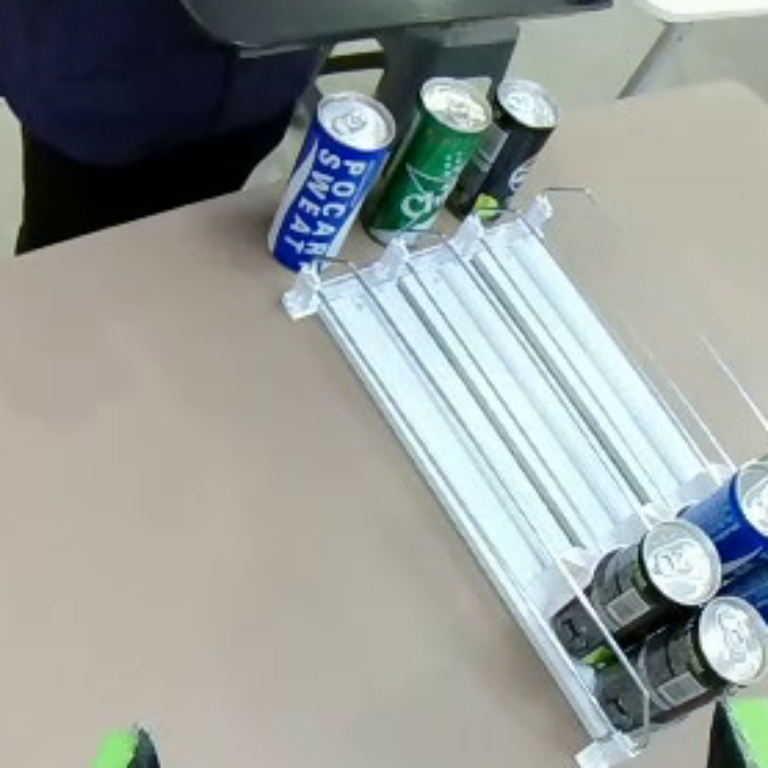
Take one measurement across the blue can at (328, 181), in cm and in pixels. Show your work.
Real span ≈ 4.9 cm
Edge pixels: (295, 168), (364, 197)
Span in the image = √((364 - 295)² + (197 - 168)²) = 75 px
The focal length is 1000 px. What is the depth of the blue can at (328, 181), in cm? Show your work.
Depth = focal length × real span / span in the image = 1000 × 4.9 / 75 = 65.3 cm
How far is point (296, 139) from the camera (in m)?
1.985
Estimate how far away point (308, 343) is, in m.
0.676
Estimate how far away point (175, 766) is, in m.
0.521
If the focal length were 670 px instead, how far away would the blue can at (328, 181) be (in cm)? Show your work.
Depth = focal length × real span / span in the image = 670 × 4.9 / 75 = 43.8 cm
